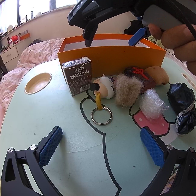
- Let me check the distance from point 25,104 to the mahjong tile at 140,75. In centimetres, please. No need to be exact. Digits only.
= 22
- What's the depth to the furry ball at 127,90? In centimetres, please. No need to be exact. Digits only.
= 11
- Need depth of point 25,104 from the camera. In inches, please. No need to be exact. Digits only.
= 6
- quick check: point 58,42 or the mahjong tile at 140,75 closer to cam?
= mahjong tile at 140,75
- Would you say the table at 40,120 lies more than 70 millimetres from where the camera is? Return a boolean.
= true
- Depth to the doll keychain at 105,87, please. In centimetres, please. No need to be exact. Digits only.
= 13
